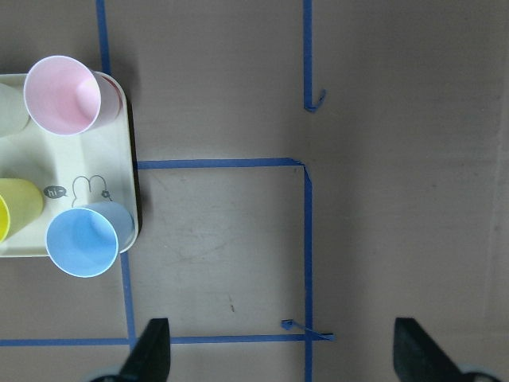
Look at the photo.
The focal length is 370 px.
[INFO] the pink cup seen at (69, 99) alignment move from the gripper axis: Left by 23.6 centimetres and up by 13.5 centimetres.
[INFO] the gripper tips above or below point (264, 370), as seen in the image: Above.
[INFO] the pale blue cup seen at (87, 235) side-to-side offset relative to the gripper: Left by 22.3 centimetres.
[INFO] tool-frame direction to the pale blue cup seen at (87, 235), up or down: Down.
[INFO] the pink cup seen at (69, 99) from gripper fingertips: 39.8 centimetres.
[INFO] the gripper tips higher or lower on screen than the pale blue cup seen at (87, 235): Lower.
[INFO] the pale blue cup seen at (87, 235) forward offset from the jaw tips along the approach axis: 29.3 centimetres.
